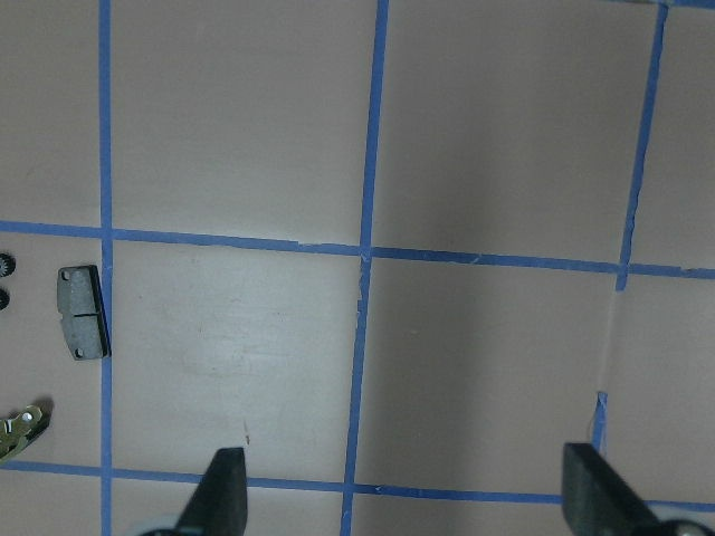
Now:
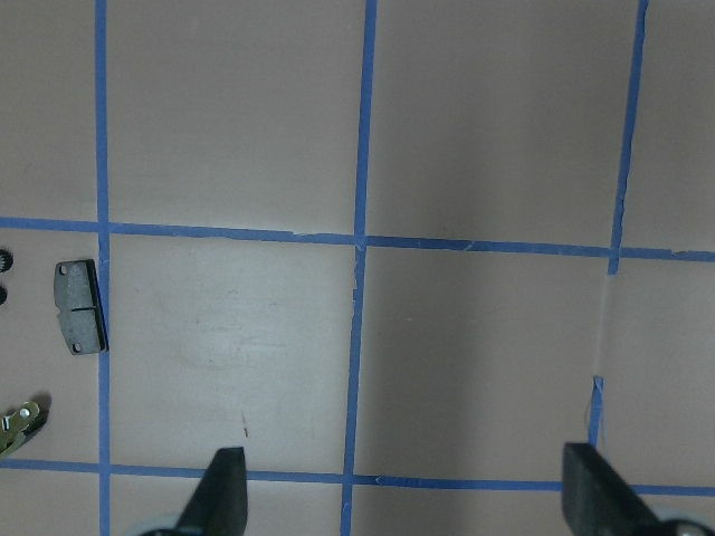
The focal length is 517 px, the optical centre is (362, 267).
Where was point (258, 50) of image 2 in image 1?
[266, 56]
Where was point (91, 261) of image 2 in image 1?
[94, 267]
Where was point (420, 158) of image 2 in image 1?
[429, 169]
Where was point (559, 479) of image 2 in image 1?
[559, 491]
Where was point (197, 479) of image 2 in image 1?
[197, 483]
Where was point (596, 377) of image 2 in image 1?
[600, 393]
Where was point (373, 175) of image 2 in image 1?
[380, 186]
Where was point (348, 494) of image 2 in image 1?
[348, 502]
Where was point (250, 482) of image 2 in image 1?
[251, 489]
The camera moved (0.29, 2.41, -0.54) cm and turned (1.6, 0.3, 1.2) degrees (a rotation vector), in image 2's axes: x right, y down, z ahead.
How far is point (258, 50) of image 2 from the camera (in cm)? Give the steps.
In image 1: (266, 56)
Lens distortion: small
Corrected for the turn = (266, 56) rotated by (-1.6, -0.3, -1.2) degrees = (260, 75)
Shift in y = 75 - 50 = 25 px
Pixels from centre = 75 - 267 = -192 px
Depth = (focal length * move down - pixels from centre * move ahead) / shift = (517 * 2.41 - (-192) * (-0.54)) / 25 = (1245.97 - 103.68) / 25 = 1142.29 / 25 = 45.7 cm
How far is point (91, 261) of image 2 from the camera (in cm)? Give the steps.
In image 1: (94, 267)
Lens distortion: small
Corrected for the turn = (94, 267) rotated by (-1.6, -0.3, -1.2) degrees = (91, 287)
Shift in y = 287 - 261 = 26 px
Pixels from centre = 287 - 267 = 20 px
Depth = (focal length * move down - pixels from centre * move ahead) / shift = (517 * 2.41 - 20 * (-0.54)) / 26 = (1245.97 - (-10.8)) / 26 = 1256.77 / 26 = 48.3 cm
